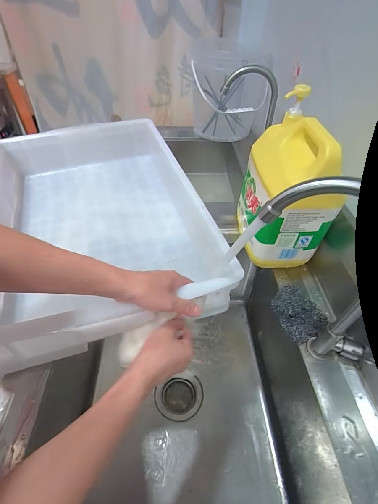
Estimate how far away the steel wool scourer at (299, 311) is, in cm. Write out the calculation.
Edge pixels: (277, 291), (317, 336)
Physical size ≈ 10.9 cm
Apparent size = √((317 − 277)² + (336 − 291)²) = 60 px
Focal length ≈ 270 px
Distance = focal length × physical size ÷ apparent size = 270 × 10.9 ÷ 60 = 49.0 cm
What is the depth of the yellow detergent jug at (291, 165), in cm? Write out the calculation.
Edge pixels: (306, 84), (263, 267)
Physical size ≈ 36.7 cm
Apparent size = √((306 − 263)² + (267 − 84)²) = 188 px
Distance = focal length × physical size ÷ apparent size = 270 × 36.7 ÷ 188 = 52.7 cm
